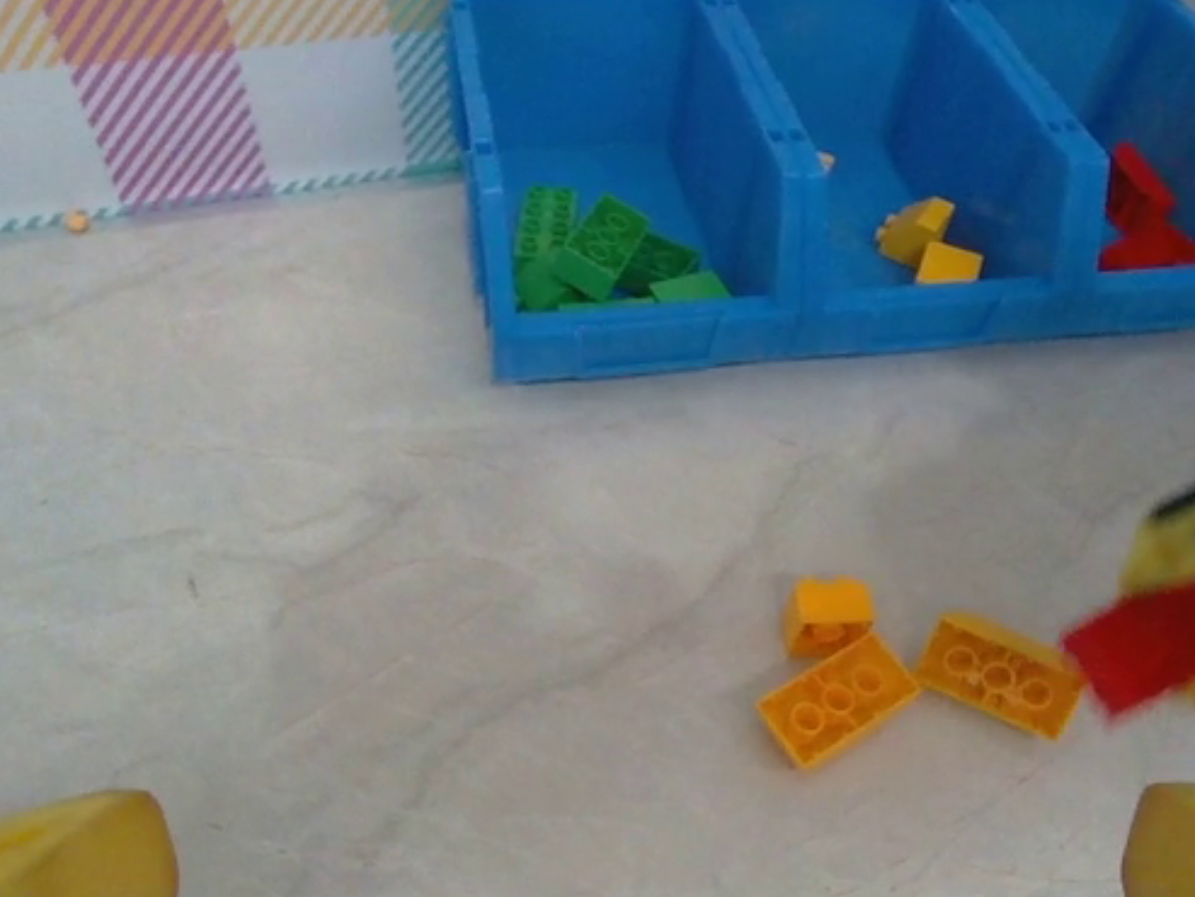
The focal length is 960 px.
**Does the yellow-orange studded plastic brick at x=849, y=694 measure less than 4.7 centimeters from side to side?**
yes

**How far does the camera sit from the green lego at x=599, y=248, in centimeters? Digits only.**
49.5

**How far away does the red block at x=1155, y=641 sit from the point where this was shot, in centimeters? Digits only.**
30.2

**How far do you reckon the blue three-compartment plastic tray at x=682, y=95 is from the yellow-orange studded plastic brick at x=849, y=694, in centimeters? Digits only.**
38.9

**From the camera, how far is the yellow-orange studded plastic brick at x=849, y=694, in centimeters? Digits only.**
38.7

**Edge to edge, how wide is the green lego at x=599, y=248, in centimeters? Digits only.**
3.3

